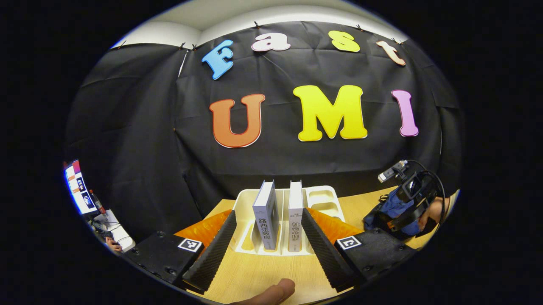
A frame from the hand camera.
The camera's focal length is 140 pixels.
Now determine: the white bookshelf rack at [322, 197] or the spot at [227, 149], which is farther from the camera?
The spot at [227, 149], I'd say.
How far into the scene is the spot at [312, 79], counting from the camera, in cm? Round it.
Estimated at 50 cm.
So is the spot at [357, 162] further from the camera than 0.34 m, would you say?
yes
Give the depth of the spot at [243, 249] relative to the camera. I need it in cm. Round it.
Its depth is about 33 cm.
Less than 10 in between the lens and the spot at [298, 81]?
no
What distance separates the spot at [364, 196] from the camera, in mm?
The spot at [364, 196] sits about 551 mm away.
